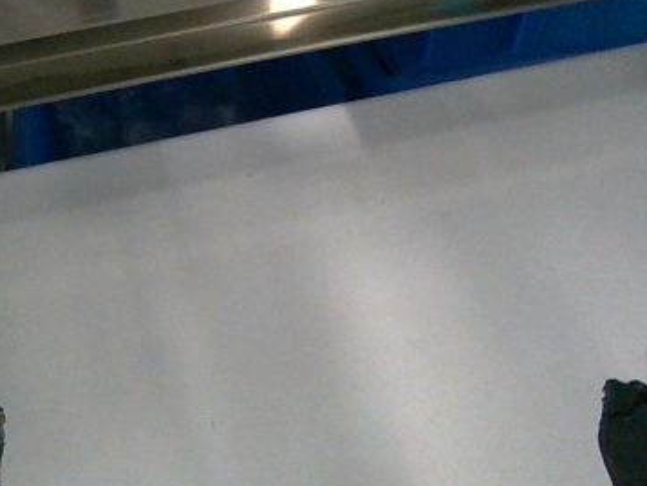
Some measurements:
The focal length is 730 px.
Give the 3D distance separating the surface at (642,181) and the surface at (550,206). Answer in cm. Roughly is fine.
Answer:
Approximately 5 centimetres.
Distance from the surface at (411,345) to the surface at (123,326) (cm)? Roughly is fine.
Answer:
That's roughly 13 centimetres.
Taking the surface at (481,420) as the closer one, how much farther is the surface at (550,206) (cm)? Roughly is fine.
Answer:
Looks like 7 centimetres.
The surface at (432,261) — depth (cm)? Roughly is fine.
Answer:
The camera is 36 centimetres from the surface at (432,261).
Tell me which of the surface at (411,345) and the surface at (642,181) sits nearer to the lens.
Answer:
the surface at (411,345)
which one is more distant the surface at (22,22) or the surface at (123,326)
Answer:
Looks like the surface at (123,326).
